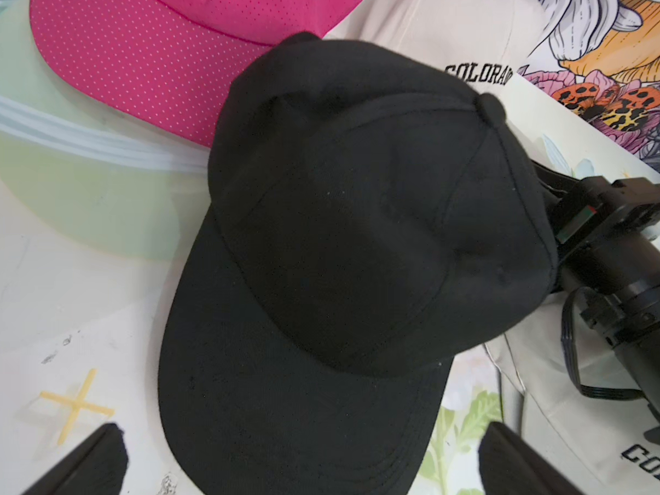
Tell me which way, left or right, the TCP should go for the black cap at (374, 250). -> right
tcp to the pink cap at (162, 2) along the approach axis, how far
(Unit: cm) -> 19.6
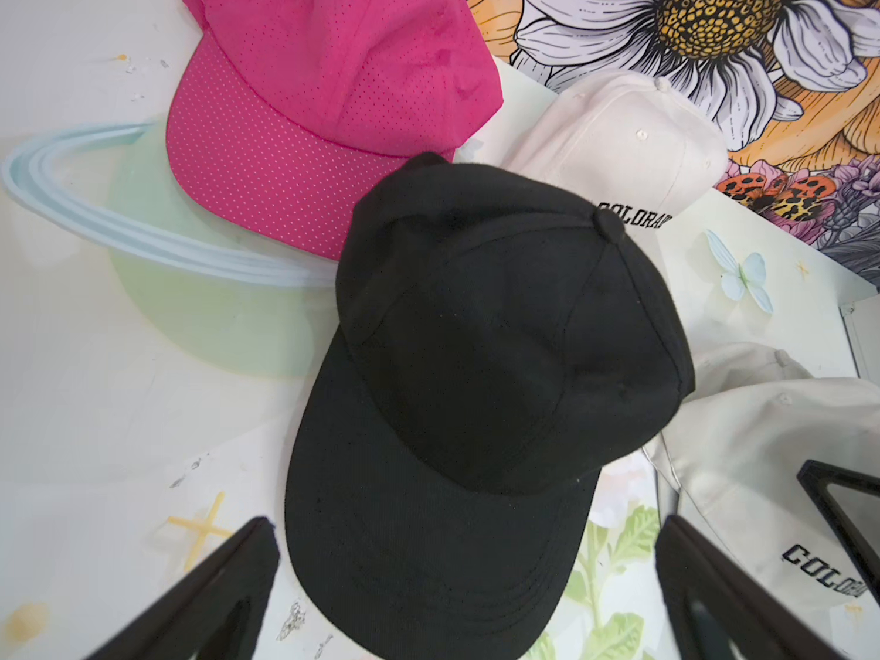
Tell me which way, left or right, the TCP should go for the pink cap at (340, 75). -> left
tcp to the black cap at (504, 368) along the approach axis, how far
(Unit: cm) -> 6.7
